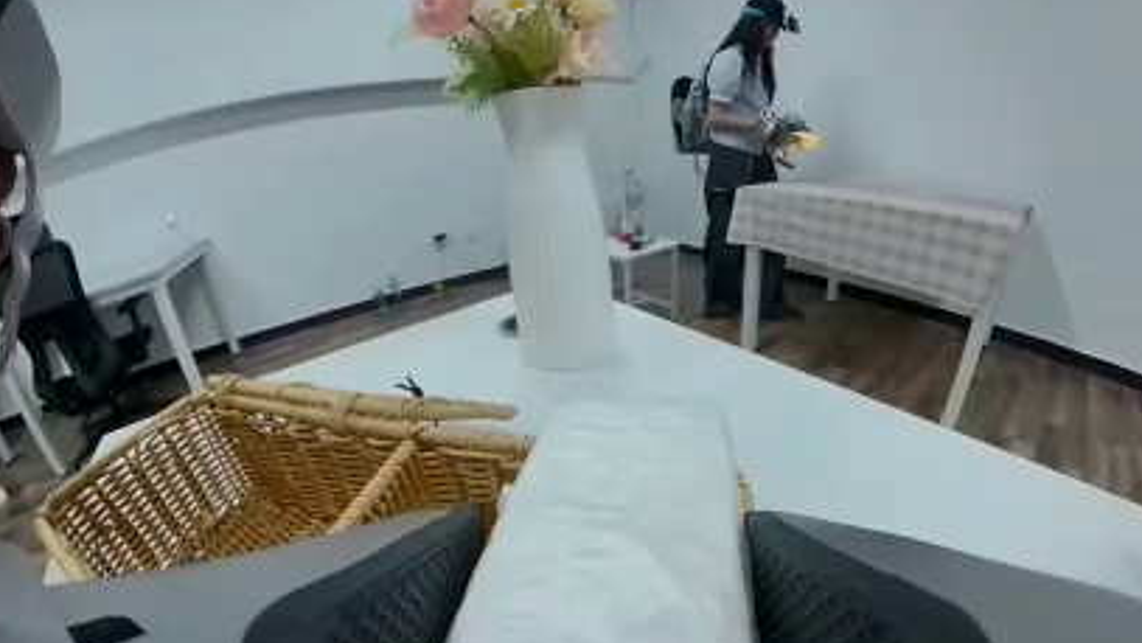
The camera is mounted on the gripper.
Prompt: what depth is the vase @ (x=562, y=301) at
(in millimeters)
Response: 346 mm

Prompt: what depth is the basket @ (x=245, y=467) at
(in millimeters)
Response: 209 mm

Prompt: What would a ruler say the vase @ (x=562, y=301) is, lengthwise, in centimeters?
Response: 22.9 cm

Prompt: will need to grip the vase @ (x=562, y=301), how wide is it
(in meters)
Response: 0.078 m

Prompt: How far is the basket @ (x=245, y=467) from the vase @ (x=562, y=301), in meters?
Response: 0.258 m

